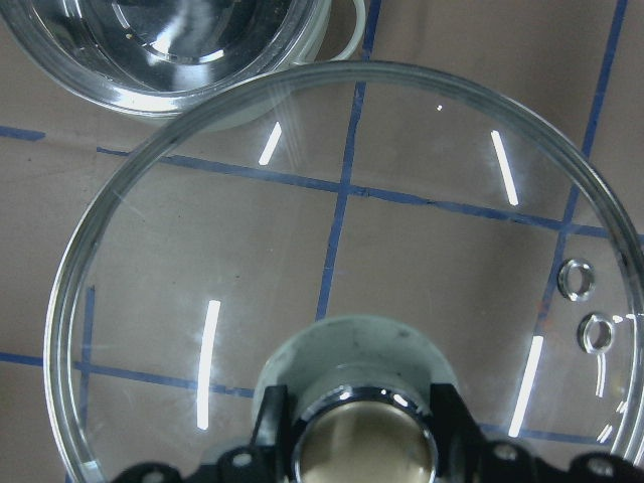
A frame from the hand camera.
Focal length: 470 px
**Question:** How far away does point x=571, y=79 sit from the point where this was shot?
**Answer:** I'd estimate 0.461 metres.

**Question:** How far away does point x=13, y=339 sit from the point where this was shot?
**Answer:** I'd estimate 0.499 metres.

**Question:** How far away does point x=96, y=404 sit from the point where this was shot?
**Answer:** I'd estimate 0.447 metres.

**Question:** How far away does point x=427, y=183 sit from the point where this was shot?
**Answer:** I'd estimate 0.476 metres.

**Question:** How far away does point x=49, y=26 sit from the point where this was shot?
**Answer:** I'd estimate 0.338 metres.

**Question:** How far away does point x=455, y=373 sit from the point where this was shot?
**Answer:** I'd estimate 0.512 metres.

